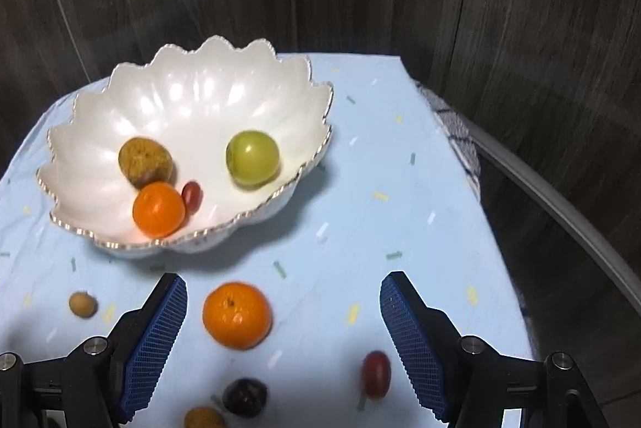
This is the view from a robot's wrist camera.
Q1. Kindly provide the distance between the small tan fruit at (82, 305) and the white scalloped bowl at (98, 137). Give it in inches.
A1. 7.6 inches.

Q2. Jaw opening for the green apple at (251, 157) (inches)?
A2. 1.8 inches.

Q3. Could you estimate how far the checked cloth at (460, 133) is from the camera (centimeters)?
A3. 34.3 centimeters.

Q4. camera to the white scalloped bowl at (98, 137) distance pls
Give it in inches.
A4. 13.2 inches.

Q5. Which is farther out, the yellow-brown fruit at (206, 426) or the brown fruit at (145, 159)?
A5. The brown fruit.

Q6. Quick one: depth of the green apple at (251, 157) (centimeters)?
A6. 27.5 centimeters.

